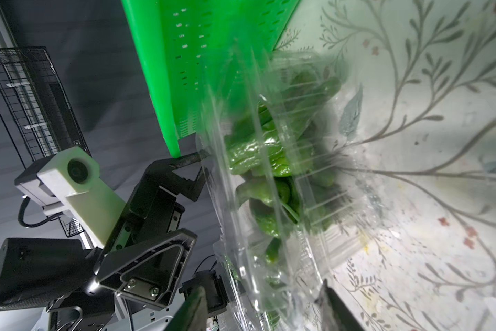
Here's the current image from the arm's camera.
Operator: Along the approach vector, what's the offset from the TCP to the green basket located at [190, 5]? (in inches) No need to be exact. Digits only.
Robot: 2
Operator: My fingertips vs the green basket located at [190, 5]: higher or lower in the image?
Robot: lower
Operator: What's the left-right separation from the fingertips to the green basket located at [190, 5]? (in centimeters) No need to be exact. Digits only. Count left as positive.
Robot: 3
